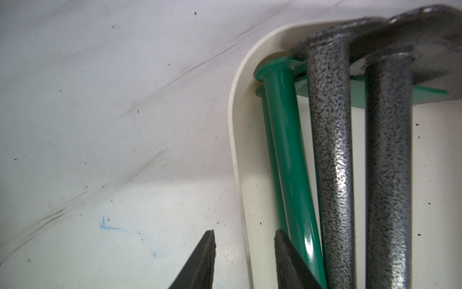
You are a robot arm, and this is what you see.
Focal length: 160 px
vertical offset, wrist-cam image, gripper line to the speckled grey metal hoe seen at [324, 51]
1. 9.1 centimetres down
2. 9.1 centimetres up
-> 2.
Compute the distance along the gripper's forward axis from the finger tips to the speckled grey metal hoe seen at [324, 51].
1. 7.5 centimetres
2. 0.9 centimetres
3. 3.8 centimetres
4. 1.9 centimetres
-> 3.
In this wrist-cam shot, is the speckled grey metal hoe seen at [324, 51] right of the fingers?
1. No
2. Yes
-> 2.
